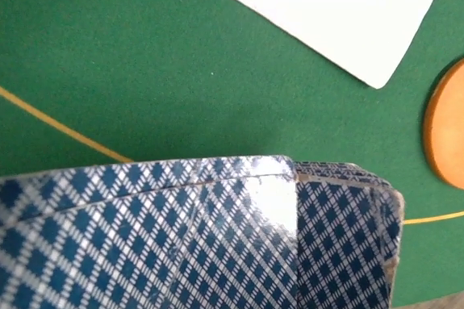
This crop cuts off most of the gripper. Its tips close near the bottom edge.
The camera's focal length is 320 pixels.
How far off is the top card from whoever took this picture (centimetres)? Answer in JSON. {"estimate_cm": 9.4}
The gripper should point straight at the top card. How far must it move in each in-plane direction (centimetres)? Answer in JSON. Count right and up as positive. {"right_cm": 3.3, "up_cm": 7.5}
